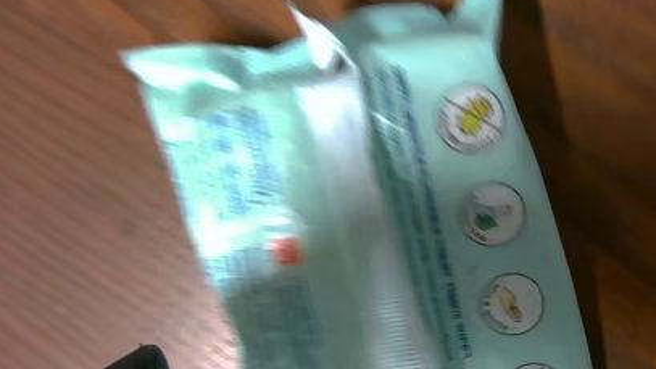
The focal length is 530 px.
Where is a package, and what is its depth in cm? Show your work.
Pixel: (358, 184)
Opposite edges: (230, 305), (552, 220)
Size in pixels = √((552 - 230)² + (305 - 220)²) = 333 px
Actual size ≈ 6.6 cm
Depth = focal length · actual size / size in pixels = 530 · 6.6 / 333 = 10.5 cm
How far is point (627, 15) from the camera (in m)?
0.115
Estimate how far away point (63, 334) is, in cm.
14.2
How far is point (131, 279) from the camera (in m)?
0.138
